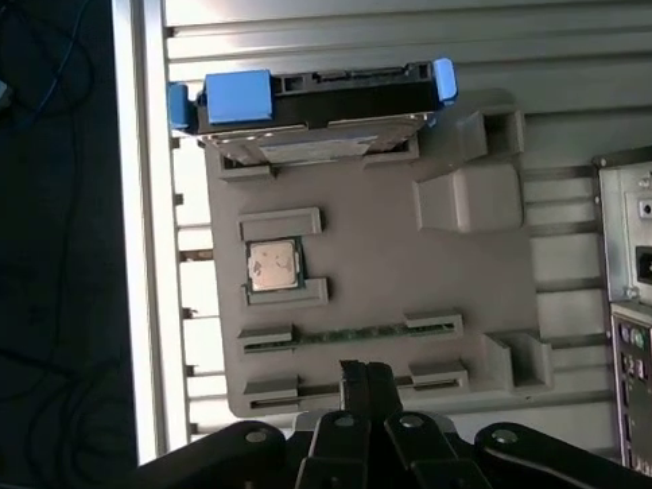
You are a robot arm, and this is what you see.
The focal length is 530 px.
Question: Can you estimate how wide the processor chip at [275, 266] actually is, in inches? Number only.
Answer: 1.5

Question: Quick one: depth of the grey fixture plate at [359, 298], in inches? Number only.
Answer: 14.3

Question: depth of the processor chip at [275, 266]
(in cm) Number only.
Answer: 35.5

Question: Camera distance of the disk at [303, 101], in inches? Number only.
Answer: 8.7

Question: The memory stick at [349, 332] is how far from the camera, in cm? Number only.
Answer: 36.0

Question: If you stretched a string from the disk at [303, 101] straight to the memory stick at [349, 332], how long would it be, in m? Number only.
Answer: 0.195

